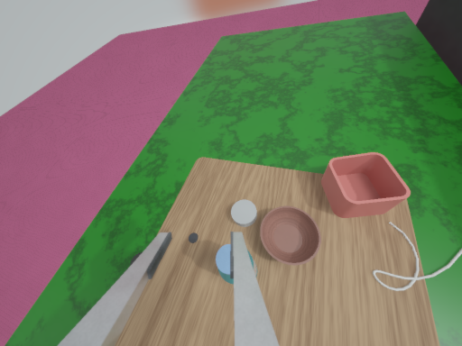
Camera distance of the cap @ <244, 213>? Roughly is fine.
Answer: 0.33 m.
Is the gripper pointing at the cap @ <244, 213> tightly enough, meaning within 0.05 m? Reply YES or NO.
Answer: NO.
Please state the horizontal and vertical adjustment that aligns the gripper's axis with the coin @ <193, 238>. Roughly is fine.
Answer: Left 0.05 m, then down 0.15 m.
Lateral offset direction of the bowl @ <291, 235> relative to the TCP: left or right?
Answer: Right.
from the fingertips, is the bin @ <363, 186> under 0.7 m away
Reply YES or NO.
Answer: YES.
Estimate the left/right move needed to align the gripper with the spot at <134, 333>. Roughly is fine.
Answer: Left 0.13 m.
